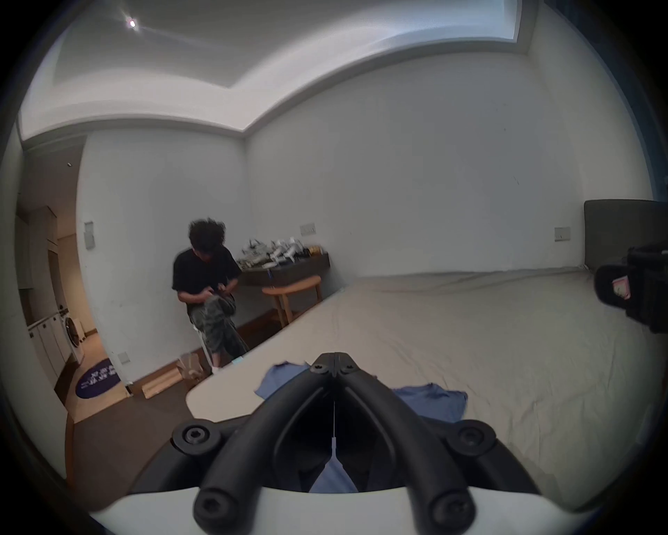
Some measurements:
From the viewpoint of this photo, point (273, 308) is 234.2 cm away.
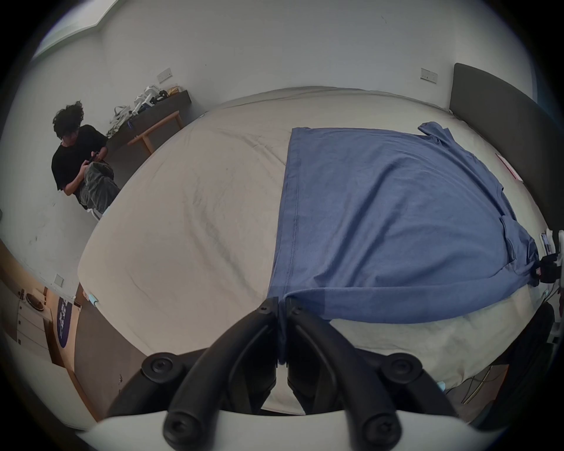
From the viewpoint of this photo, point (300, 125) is 46.3 cm away.
